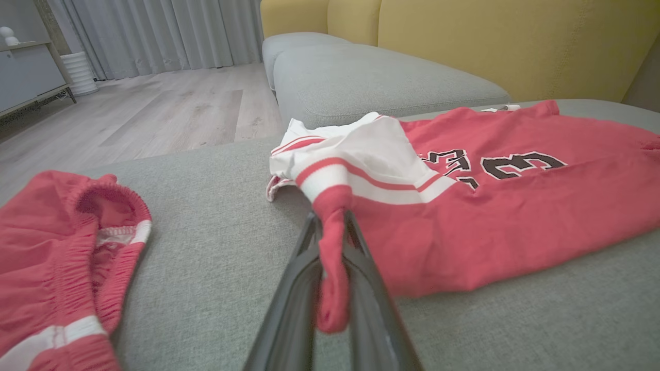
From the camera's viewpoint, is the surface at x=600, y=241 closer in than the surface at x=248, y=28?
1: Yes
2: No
1

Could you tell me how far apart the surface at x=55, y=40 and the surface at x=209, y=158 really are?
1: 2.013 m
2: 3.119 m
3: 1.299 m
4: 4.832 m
2

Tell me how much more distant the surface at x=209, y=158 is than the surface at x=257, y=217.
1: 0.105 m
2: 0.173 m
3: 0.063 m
1

